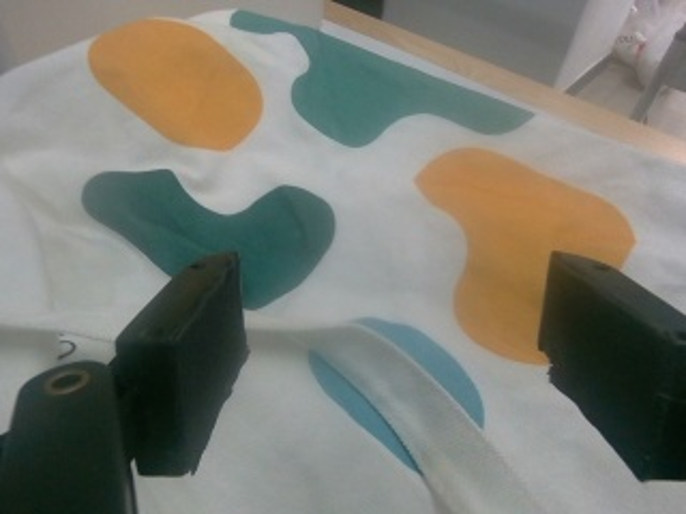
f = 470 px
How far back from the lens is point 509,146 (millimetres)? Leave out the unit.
258

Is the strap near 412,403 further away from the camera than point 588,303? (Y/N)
Y

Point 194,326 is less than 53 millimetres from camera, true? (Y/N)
N

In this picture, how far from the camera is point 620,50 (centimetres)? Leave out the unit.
206.1

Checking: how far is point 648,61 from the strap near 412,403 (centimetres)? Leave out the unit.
237.3

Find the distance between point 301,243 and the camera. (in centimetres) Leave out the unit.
22.9

